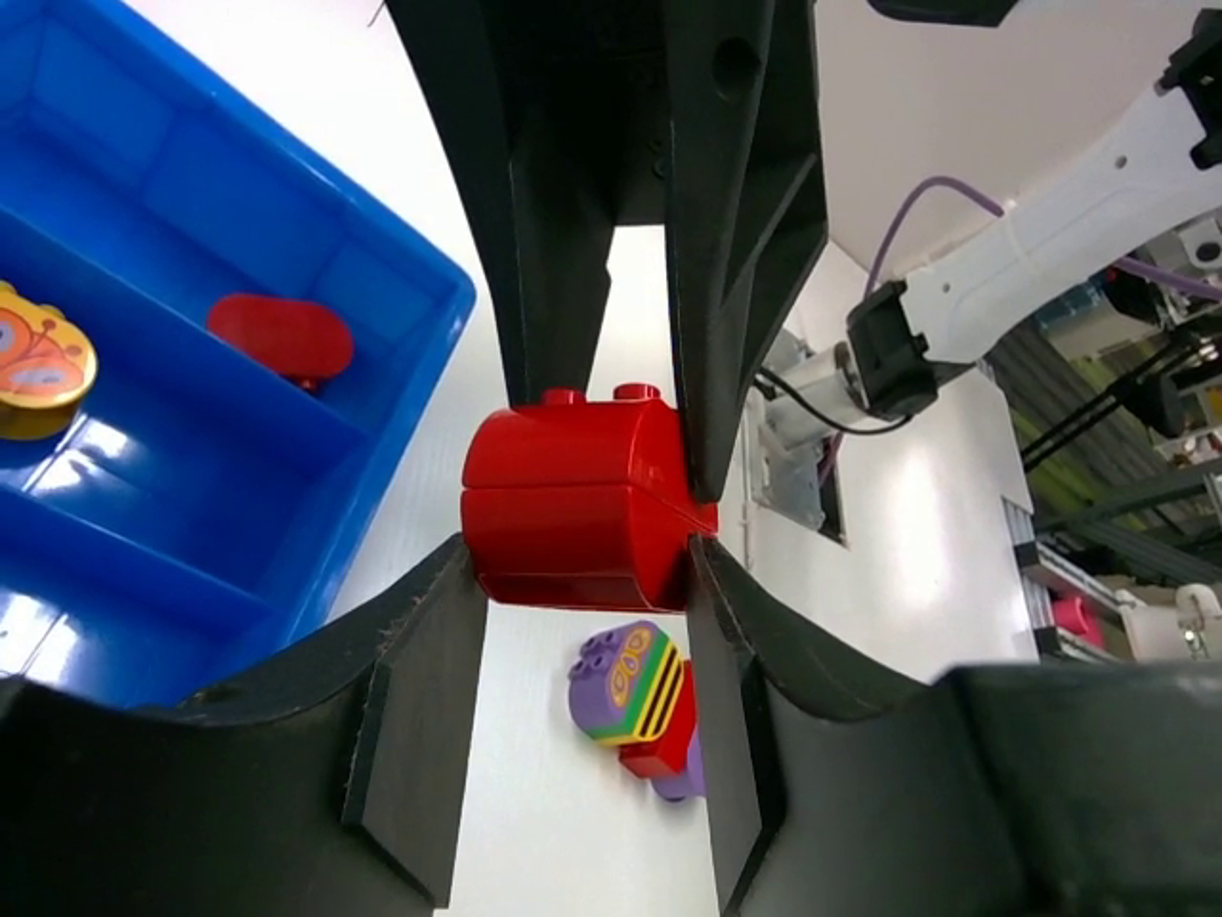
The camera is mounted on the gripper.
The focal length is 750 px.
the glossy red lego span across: 45 millimetres
